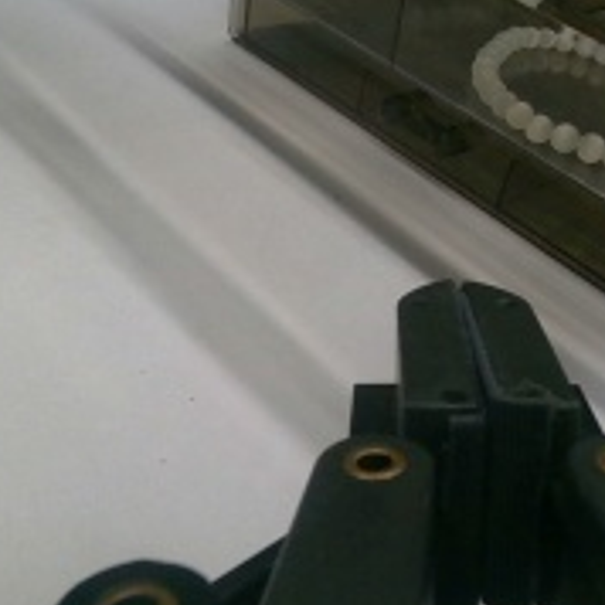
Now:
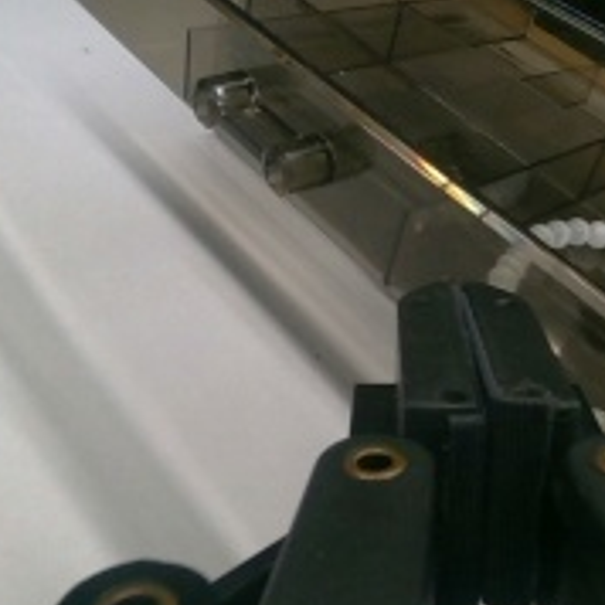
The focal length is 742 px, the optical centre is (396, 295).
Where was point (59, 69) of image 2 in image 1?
out of view
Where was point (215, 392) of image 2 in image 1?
[252, 219]
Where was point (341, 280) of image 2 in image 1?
[353, 145]
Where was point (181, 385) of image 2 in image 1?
[223, 214]
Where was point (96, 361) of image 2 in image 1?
[150, 197]
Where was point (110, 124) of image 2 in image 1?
[140, 35]
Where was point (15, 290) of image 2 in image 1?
[76, 149]
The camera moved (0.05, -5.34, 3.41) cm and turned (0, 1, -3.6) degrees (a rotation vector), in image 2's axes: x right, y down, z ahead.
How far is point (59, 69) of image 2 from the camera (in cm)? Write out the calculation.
Same point in image 1: out of view, so can't triangulate
Depth ~ 30.1 cm
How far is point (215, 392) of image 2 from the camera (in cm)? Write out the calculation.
Same point in image 1: (252, 219)
Lens distortion: small
Without the rotation = (252, 219) rotated by (0, -1, 3.6) degrees = (244, 209)
Shift in y = 209 - 392 = -183 px
Pixels from centre = 209 - 295 = -86 px
Depth = (focal length * move down - pixels from centre * move ahead) / shift = (742 * (-5.34) - (-86) * 3.41) / (-183) = (-3962.28 - (-293.26)) / (-183) = -3669.02 / (-183) = 20.0 cm
